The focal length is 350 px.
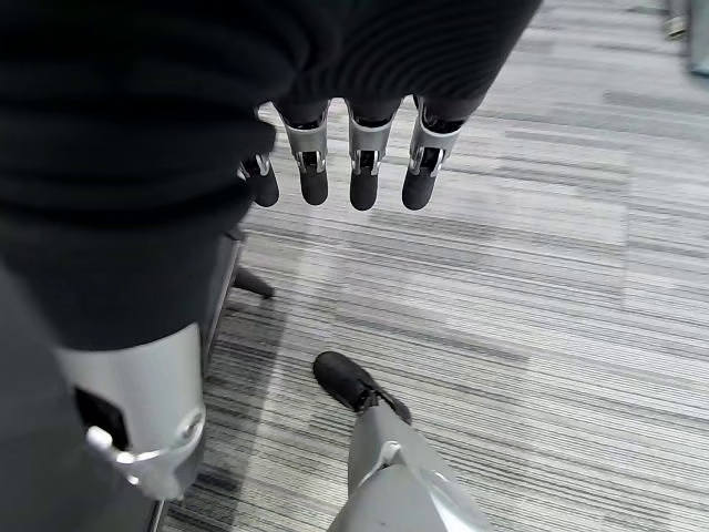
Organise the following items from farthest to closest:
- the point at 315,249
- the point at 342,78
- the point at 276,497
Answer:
the point at 315,249 > the point at 276,497 > the point at 342,78

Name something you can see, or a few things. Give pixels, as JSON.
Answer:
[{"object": "striped floor", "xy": [533, 276]}]

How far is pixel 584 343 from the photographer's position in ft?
1.801

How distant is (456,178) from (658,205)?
0.329 meters

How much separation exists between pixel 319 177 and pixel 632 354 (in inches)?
23.74

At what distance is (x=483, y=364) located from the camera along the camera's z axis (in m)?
0.563

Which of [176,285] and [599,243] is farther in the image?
[599,243]

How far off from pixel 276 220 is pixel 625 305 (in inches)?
23.91

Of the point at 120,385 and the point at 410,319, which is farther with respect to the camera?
the point at 410,319

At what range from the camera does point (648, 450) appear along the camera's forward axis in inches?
19.77

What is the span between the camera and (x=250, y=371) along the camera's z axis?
61.3 centimetres

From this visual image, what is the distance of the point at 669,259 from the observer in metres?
0.564

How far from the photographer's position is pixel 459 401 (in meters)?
0.553

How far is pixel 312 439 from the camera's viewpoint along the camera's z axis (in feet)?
1.869

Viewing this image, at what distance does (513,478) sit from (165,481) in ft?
1.888

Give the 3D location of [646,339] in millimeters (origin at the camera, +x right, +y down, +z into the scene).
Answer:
(471, 86, 538)

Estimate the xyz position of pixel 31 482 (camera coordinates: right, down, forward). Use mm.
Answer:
(-192, 125, 219)

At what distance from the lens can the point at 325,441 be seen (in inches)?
22.28
